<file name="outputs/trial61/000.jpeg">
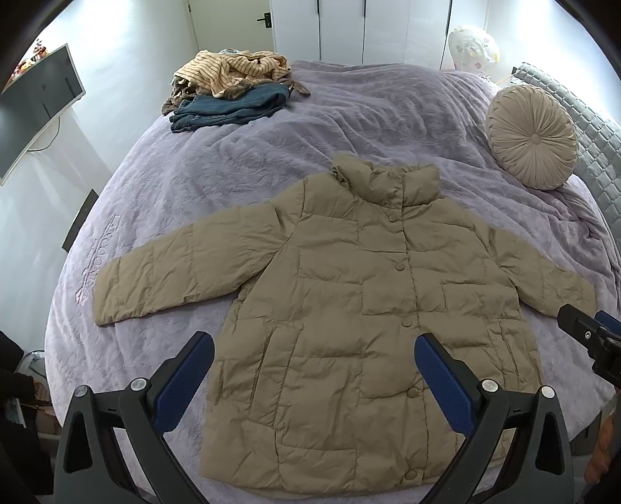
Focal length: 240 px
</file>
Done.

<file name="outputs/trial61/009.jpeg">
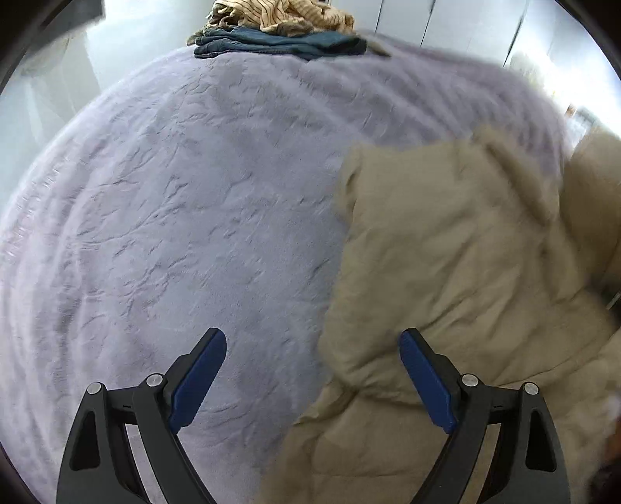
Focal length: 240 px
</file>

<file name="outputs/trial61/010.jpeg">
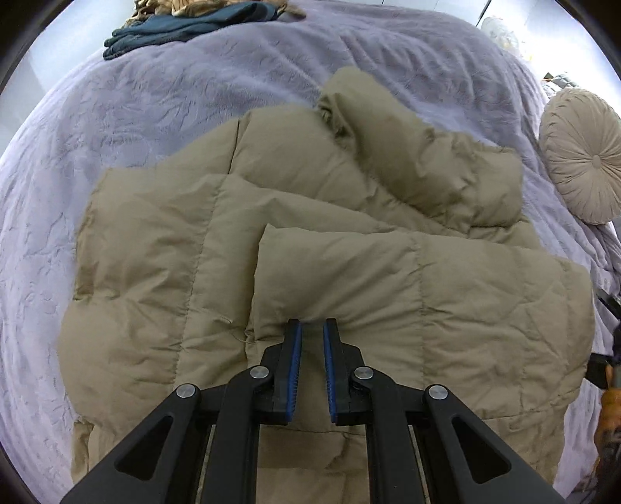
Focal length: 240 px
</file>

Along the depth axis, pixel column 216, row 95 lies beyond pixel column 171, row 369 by 8 cm.
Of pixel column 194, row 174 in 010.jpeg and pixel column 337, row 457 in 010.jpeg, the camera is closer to pixel column 337, row 457 in 010.jpeg.
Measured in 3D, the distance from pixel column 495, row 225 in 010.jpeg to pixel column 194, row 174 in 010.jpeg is 24 cm.
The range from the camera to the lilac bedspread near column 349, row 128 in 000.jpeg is 62 cm.
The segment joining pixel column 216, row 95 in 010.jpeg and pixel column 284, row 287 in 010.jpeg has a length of 20 cm.
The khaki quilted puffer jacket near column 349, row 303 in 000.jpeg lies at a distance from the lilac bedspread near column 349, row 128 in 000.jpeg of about 54 cm.
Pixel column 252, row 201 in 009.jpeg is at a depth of 22 cm.
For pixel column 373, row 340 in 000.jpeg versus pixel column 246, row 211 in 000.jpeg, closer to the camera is pixel column 373, row 340 in 000.jpeg.
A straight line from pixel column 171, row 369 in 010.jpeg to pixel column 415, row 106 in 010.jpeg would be 41 cm long.
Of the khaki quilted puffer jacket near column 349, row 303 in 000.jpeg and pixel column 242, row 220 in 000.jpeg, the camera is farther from pixel column 242, row 220 in 000.jpeg.
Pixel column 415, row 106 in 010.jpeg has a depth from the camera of 28 cm.
